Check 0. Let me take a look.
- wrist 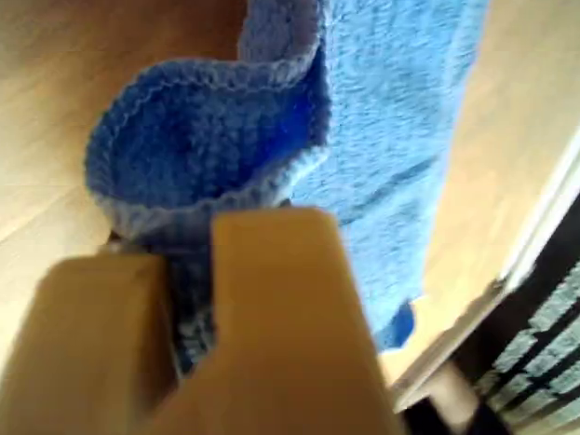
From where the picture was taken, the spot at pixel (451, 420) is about 104.3 centimetres away.
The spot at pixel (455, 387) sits 103.6 centimetres from the camera.
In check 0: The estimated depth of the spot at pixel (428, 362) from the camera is 64.3 centimetres.
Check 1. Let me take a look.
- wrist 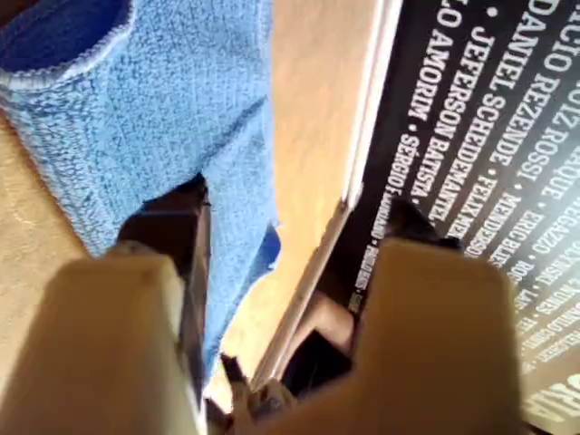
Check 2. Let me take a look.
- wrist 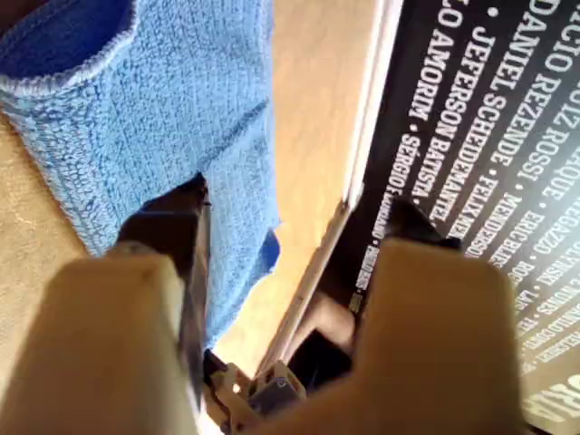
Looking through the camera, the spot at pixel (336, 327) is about 119.0 centimetres away.
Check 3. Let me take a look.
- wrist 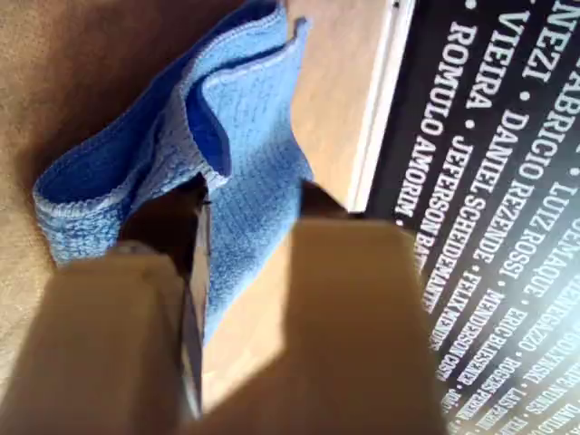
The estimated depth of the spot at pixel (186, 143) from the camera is 12.5 centimetres.
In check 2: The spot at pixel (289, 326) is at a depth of 71.9 centimetres.
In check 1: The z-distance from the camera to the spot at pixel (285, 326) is 71.7 centimetres.
